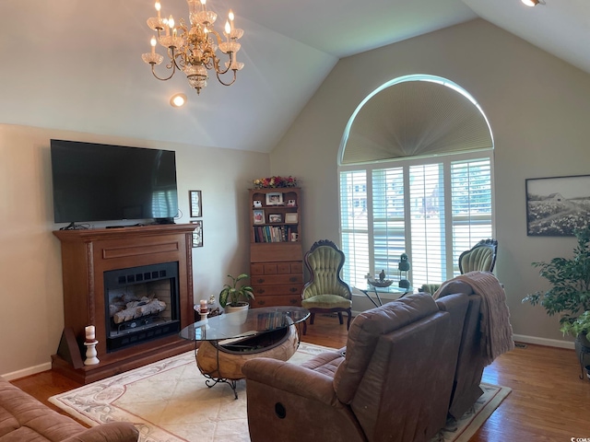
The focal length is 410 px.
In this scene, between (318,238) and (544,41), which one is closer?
(544,41)

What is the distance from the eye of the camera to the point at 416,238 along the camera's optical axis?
5270mm

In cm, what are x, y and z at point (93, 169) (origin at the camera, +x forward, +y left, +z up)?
(432, 212, 54)

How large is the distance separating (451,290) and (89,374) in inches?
131

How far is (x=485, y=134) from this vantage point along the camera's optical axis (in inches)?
186

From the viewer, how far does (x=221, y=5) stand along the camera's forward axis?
12.8ft

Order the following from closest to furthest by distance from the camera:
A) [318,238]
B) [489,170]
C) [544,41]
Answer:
[544,41] < [489,170] < [318,238]

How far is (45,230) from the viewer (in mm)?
4145

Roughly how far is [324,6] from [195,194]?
9.31 feet

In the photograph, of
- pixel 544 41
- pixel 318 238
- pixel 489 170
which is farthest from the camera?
pixel 318 238

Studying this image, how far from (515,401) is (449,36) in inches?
155

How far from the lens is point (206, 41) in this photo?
2.84m

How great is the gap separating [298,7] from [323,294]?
3361 millimetres

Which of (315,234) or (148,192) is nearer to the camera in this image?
(148,192)

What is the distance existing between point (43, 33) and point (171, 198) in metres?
2.16

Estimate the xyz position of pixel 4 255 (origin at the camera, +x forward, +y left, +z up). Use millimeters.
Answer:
(3873, 2746, -326)

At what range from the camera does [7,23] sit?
10.5ft

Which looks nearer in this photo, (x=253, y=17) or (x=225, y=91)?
(x=253, y=17)

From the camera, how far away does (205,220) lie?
570 cm

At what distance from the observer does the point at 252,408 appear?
253 centimetres

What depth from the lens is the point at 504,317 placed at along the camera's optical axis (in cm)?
286

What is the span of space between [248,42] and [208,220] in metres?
2.40

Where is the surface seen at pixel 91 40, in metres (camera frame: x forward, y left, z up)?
(3.72, 1.84, 1.64)
